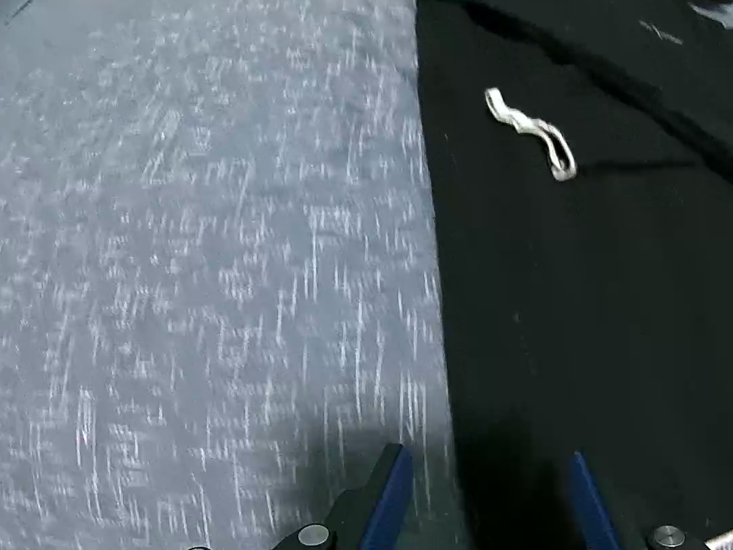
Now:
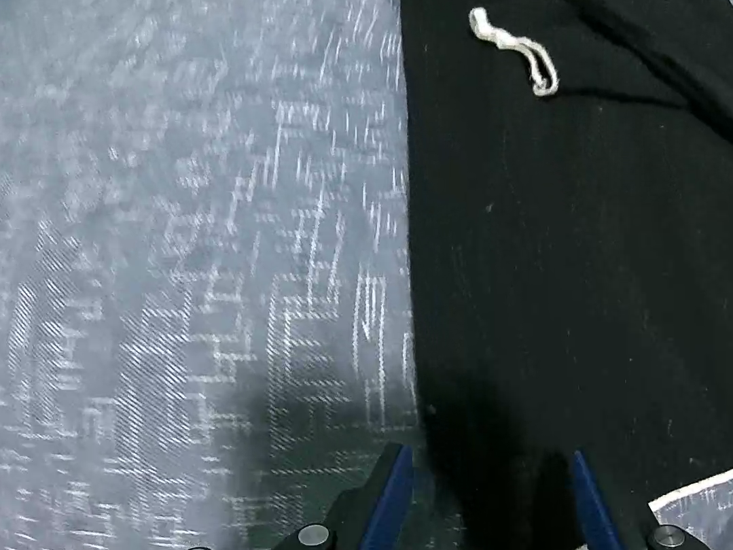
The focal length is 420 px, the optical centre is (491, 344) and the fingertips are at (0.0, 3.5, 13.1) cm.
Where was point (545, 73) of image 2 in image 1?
[562, 156]
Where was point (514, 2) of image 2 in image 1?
[528, 75]
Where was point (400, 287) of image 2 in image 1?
[439, 394]
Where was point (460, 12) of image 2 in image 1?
[477, 91]
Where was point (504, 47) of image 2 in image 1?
[522, 131]
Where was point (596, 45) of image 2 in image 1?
[609, 113]
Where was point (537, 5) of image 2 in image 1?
[550, 76]
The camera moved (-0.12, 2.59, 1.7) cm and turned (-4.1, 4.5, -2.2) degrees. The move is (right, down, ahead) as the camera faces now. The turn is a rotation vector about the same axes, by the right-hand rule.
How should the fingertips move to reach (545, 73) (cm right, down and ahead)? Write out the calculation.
Same point in image 1: (562, 156)
Lens distortion: too large to triangulate
Estimated depth ≈ 18.5 cm
Right of the camera ≈ 2.8 cm
Down from the camera ≈ -14.1 cm
From the fingertips = (right, down, depth) - fingertips = (2.8, -14.1, 18.5) - (0.0, 3.5, 13.1) = (2.8, -17.6, 5.4) cm
If I closed now, would that point be between the fingertips? no
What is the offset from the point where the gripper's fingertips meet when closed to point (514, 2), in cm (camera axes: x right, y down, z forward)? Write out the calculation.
Same point in image 1: (528, 75)
Lens distortion: too large to triangulate
Estimated depth ≈ 19.0 cm
Right of the camera ≈ 1.4 cm
Down from the camera ≈ -20.5 cm
From the fingertips = (right, down, depth) - fingertips = (1.4, -20.5, 19.0) - (0.0, 3.5, 13.1) = (1.4, -24.0, 5.9) cm
If I closed now, would that point be between the fingertips? no
